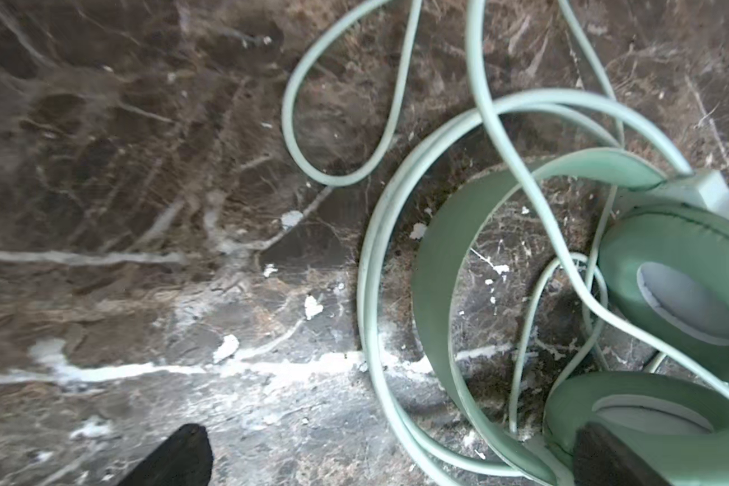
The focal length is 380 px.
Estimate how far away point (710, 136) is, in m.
0.271
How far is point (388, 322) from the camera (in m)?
0.189
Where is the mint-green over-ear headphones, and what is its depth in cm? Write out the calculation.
Position in the image: (728, 287)
Opposite edges: (383, 411), (693, 170)
Span in the image = sqrt((693 - 383)^2 + (411 - 170)^2) = 393 px
True span ≈ 18.1 cm
Depth = focal length * true span / span in the image = 380 * 18.1 / 393 = 17.5 cm
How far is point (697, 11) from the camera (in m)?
0.254
